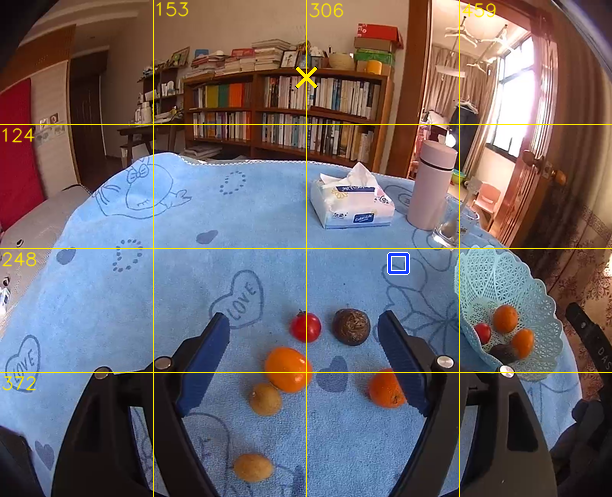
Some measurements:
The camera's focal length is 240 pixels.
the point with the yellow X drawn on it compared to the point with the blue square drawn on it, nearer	point with the blue square drawn on it
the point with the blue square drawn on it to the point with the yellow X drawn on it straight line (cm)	130.9
